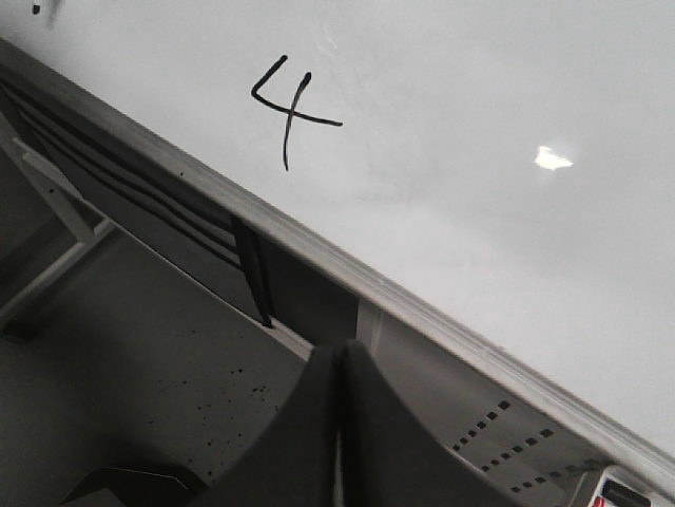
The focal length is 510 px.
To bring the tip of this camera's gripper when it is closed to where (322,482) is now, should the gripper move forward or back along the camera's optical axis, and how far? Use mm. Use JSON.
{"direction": "back", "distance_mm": 52}

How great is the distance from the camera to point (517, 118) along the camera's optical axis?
0.884 ft

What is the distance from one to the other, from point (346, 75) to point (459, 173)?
8.9 cm

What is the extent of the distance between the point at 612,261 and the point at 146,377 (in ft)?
3.552

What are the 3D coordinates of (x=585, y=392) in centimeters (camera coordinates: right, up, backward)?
(13.3, -8.2, -28.5)

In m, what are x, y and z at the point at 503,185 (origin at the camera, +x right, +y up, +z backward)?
(0.087, 0.031, -0.280)

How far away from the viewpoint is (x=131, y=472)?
93.2cm

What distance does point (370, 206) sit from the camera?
0.318 meters

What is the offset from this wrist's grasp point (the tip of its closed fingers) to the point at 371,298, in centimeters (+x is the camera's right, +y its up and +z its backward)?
(1.8, -0.4, -21.0)

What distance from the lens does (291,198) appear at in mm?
341

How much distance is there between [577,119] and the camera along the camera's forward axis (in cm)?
25.7

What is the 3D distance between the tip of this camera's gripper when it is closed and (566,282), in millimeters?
199

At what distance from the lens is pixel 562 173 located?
0.871ft

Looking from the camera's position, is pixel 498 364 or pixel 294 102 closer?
pixel 498 364

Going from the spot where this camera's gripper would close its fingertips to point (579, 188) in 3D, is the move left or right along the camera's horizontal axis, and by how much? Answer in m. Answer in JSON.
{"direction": "right", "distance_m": 0.120}

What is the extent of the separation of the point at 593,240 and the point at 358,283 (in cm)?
13.7

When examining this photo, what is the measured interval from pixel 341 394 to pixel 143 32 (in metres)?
0.352

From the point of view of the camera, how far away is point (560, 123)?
261 mm

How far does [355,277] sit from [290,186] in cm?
7.4

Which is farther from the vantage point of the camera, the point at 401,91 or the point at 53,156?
the point at 53,156

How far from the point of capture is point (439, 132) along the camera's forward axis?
0.289 meters

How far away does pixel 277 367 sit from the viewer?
3.782 ft

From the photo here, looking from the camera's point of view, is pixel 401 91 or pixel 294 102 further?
pixel 294 102

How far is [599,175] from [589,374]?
107 mm

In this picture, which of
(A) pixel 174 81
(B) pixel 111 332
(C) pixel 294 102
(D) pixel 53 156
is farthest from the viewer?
(B) pixel 111 332

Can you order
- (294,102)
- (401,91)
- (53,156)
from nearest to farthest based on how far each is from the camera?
1. (401,91)
2. (294,102)
3. (53,156)

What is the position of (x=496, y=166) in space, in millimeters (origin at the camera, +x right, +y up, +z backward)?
(83, 41, -279)
